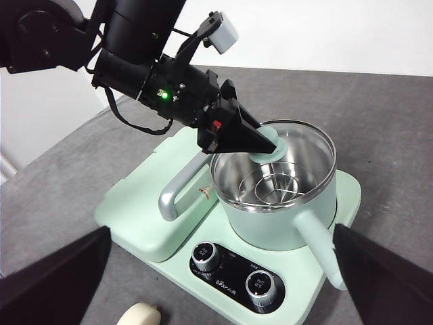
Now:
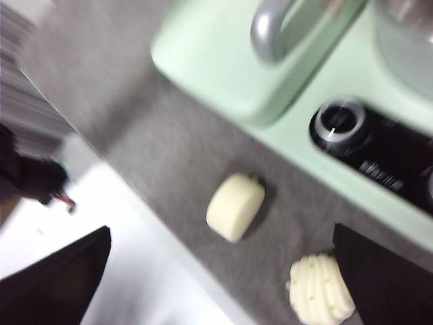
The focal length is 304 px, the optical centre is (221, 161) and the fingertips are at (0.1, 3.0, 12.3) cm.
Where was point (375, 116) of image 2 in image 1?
[224, 251]
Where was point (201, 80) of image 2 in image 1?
[126, 230]
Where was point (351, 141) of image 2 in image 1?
[210, 265]
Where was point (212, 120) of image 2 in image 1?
[128, 265]
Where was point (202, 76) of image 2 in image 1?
[127, 227]
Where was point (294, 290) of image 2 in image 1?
out of view
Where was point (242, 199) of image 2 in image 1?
[142, 317]
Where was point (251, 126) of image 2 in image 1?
[155, 263]
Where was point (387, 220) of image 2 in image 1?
[230, 317]
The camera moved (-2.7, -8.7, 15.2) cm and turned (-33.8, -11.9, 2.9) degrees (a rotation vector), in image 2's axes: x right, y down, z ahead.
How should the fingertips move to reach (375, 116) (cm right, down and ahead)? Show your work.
Same point in image 1: (224, 251)
Lens distortion: small
Without the rotation = (224, 251) rotated by (33.8, 11.9, -2.9) degrees = (290, 64)
Disparity in x = 290 - 375 = -85 px
Pixels from centre = 290 - 221 = 69 px
Depth = (focal length * move right - pixels from centre * move ahead) / disparity = (304 * (-2.7) - 69 * 15.2) / (-85) = (-820.8 - 1048.8) / (-85) = -1869.6 / (-85) = 22.0 cm
Right of the camera ~ 11.0 cm
Down from the camera ~ -3.3 cm
Offset = (right, down, depth) - fingertips = (11.0, -3.3, 22.0) - (0.1, 3.0, 12.3) = (10.9, -6.3, 9.7) cm
Between the fingers? no
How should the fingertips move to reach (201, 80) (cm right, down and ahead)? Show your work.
Same point in image 1: (126, 230)
Lens distortion: small
Without the rotation = (126, 230) rotated by (33.8, 11.9, -2.9) degrees = (190, 48)
Disparity in y = 48 - 80 = -32 px
Pixels from centre = 48 - 161 = -113 px
Depth = (focal length * move down - pixels from centre * move ahead) / disparity = (304 * (-8.7) - (-113) * 15.2) / (-32) = (-2644.8 - (-1717.6)) / (-32) = -927.2 / (-32) = 29.0 cm
Right of the camera = (x - centre x) * depth / focal length = (201 - 221) * 29.0 / 304 = -1.9 cm
Down from the camera = (y - centre y) * depth / focal length = (80 - 161) * 29.0 / 304 = -7.7 cm
Offset = (right, down, depth) - fingertips = (-1.9, -7.7, 29.0) - (0.1, 3.0, 12.3) = (-2.0, -10.7, 16.7) cm
Between the fingers? no
